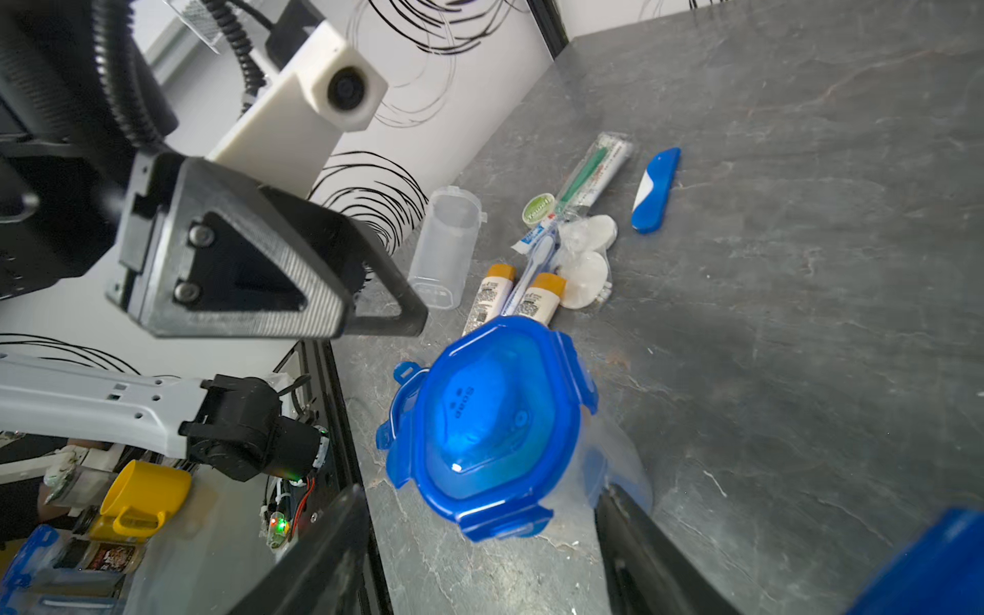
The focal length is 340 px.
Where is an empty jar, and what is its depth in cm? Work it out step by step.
Location: (445, 248)
Edges: (418, 240), (472, 256)
Span in the image = sqrt((472 - 418)^2 + (256 - 240)^2) = 56 px
Real span: about 7.8 cm
Distance = focal length * real span / span in the image = 340 * 7.8 / 56 = 47.4 cm
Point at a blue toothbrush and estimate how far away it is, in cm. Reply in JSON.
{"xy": [655, 190], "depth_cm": 33.8}
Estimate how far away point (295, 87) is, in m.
0.153
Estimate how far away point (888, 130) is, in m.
0.246
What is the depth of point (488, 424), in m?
0.142
